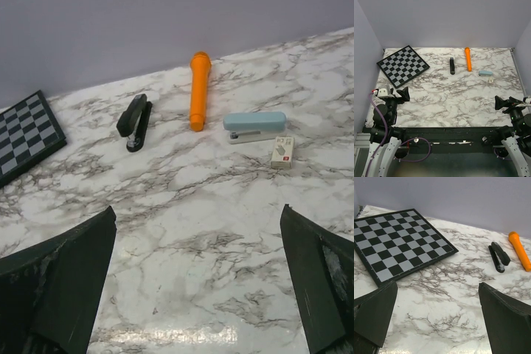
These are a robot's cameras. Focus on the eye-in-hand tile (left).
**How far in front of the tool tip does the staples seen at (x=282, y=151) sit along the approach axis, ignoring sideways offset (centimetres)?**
24.9 centimetres

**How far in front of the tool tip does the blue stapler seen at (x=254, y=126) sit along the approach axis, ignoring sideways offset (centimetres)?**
29.9 centimetres

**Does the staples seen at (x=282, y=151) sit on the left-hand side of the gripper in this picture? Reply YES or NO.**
NO

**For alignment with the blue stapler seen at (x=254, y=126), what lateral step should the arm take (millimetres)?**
85 millimetres to the right

